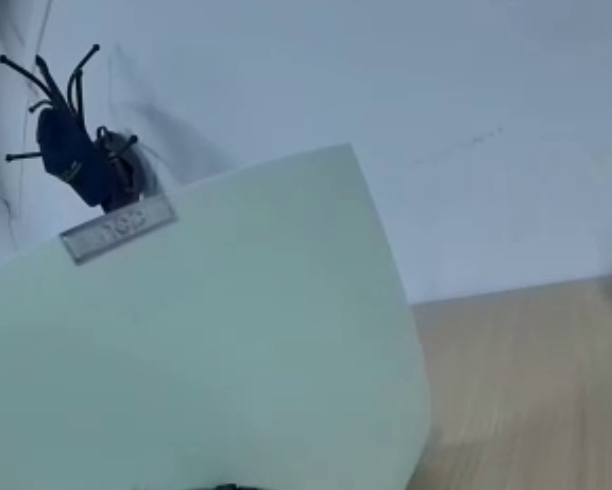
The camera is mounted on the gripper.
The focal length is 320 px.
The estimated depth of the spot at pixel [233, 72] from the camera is 25.0 inches.
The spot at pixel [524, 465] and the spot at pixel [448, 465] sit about 2.5 inches from each other.
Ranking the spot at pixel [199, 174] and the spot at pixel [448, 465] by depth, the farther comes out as the spot at pixel [199, 174].
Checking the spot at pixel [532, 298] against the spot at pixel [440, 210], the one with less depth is the spot at pixel [532, 298].
